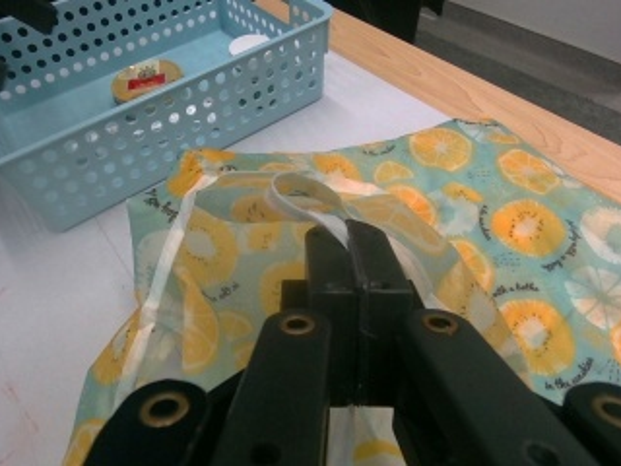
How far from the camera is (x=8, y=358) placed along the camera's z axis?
0.267 meters

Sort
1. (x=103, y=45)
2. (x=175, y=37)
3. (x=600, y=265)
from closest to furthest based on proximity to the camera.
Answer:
(x=600, y=265), (x=103, y=45), (x=175, y=37)

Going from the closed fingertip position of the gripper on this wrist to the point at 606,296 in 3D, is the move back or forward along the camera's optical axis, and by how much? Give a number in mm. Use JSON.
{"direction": "forward", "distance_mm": 149}

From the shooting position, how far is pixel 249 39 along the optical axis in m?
0.381

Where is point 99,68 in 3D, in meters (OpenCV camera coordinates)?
(-0.229, -0.178, 0.452)

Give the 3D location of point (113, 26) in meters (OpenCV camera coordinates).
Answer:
(-0.207, -0.218, 0.438)

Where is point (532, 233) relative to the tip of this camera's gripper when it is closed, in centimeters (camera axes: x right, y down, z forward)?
(14.8, -0.6, 18.4)

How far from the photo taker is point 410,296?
0.081 m

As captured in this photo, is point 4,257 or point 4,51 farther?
point 4,51

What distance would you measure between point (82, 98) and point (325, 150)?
0.884 ft

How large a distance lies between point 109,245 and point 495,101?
386 mm

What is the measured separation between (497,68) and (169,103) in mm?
1539

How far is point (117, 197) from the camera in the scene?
0.336m

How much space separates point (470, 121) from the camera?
1.239 ft

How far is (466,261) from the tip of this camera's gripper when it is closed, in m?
0.204

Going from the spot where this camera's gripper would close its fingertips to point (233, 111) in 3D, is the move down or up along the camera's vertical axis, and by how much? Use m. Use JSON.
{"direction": "up", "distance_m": 0.108}

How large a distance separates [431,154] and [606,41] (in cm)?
146.2

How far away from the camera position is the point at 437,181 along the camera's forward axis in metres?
0.332

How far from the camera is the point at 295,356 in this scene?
63 mm

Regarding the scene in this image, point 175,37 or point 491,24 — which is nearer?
point 175,37

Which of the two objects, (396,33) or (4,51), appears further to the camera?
(396,33)

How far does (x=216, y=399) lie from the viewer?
62 millimetres

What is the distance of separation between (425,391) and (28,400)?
27.5cm

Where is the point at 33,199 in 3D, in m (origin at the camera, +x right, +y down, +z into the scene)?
(-0.195, -0.024, 0.292)

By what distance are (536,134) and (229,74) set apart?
0.934ft

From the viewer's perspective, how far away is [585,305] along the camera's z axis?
25.9 cm

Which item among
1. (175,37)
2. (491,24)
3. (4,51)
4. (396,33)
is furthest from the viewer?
(491,24)
